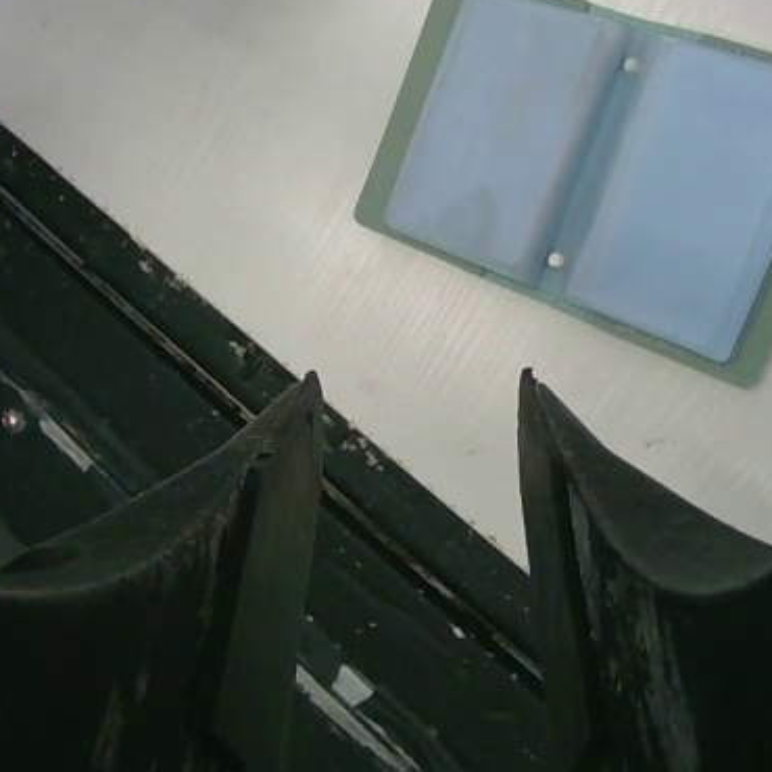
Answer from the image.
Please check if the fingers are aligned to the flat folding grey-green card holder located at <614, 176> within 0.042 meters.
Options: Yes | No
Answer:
No
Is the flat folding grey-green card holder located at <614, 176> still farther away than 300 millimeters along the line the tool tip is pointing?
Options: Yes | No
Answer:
No
